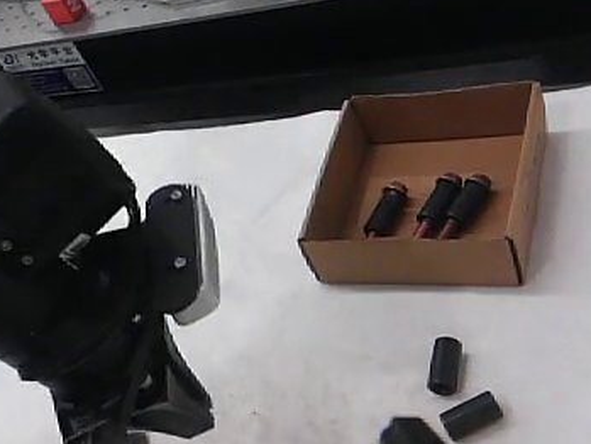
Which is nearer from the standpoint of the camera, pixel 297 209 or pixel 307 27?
pixel 297 209

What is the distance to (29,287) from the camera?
365 mm

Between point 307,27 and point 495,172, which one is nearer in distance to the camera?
point 495,172

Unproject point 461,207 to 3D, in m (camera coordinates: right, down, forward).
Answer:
(0.117, -0.010, 0.597)

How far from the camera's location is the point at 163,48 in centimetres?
87.8

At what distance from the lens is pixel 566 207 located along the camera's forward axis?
590 millimetres

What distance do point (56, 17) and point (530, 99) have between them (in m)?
0.556

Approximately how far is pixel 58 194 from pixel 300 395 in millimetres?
260

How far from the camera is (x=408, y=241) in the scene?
1.809 feet

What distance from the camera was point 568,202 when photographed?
1.944ft

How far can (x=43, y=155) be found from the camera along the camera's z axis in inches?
13.65

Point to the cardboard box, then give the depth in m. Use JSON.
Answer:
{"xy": [407, 261], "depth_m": 0.566}

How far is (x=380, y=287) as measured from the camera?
1.956 feet

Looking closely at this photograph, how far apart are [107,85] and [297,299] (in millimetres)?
452

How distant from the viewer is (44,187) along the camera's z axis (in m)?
0.354

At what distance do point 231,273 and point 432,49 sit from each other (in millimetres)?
285

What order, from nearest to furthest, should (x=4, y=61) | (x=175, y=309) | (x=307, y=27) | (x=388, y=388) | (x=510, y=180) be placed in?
(x=175, y=309) → (x=388, y=388) → (x=510, y=180) → (x=307, y=27) → (x=4, y=61)

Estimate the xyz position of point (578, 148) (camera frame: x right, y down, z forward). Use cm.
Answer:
(20.5, -5.3, 62.3)
